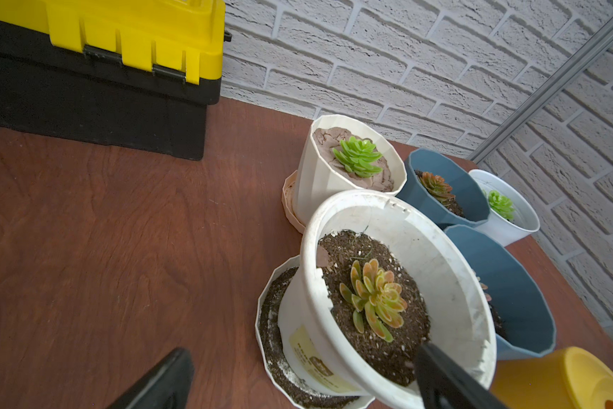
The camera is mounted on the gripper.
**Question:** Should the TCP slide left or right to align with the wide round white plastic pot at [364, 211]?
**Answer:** Right, I think.

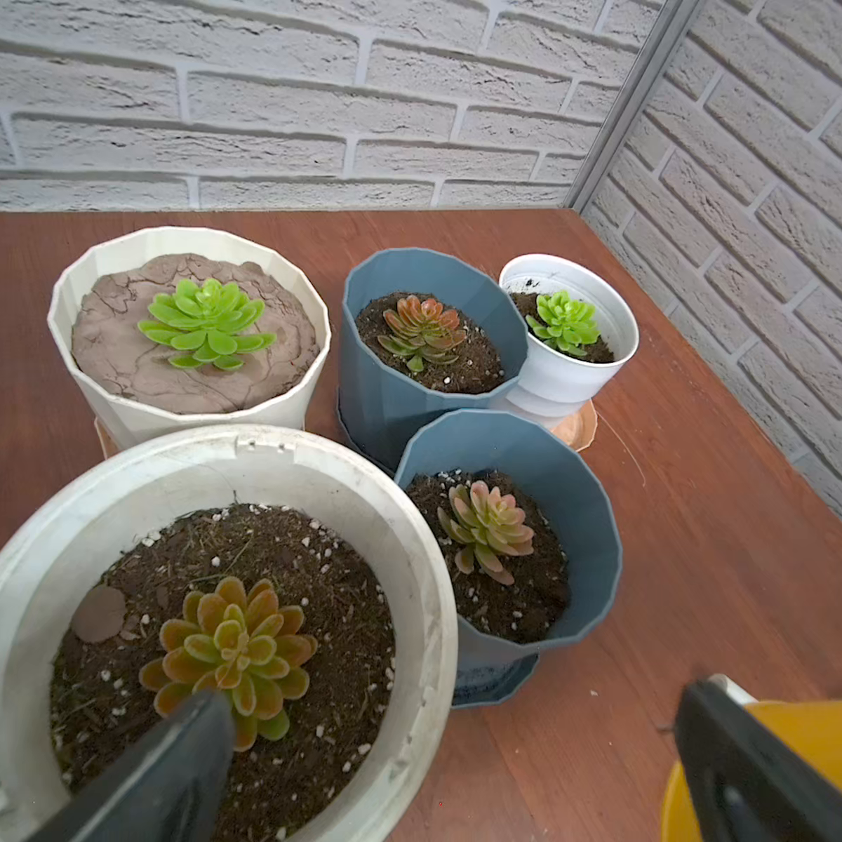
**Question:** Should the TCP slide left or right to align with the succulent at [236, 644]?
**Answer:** Left, I think.

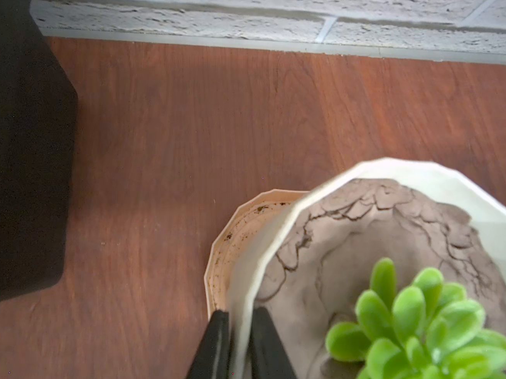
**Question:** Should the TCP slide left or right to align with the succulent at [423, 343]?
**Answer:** Right, I think.

